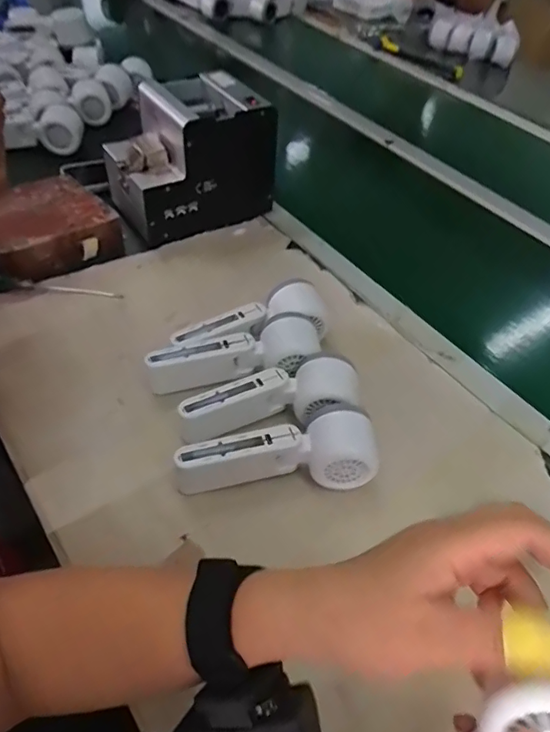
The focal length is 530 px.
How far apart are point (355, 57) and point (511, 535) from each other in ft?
5.527

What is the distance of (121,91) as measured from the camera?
86.1cm

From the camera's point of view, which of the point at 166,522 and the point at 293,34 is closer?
the point at 166,522

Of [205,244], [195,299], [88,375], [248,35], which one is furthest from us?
[248,35]

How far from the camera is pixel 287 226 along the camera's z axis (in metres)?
0.715

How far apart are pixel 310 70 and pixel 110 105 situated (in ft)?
3.116

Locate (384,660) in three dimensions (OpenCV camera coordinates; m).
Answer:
(0.047, 0.126, 0.221)

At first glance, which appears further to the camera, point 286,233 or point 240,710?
point 286,233

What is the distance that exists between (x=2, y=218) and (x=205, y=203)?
223mm

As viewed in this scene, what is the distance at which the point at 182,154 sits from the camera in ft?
2.053

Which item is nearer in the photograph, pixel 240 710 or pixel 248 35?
pixel 240 710

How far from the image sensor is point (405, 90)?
1.818m

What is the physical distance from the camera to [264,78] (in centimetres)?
154.6

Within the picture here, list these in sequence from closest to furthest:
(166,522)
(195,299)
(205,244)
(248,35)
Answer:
(166,522) < (195,299) < (205,244) < (248,35)

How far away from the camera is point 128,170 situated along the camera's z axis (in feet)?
2.089

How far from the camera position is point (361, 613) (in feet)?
0.742

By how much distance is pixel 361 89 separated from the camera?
1740 millimetres

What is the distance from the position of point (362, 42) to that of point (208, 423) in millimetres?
1136

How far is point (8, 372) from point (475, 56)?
1271mm

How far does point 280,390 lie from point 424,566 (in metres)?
0.263

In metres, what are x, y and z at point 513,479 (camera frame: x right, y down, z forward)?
(0.212, 0.101, 0.462)

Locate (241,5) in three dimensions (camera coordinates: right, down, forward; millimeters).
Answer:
(-74, -818, 1251)

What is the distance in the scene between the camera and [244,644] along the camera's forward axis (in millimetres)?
247
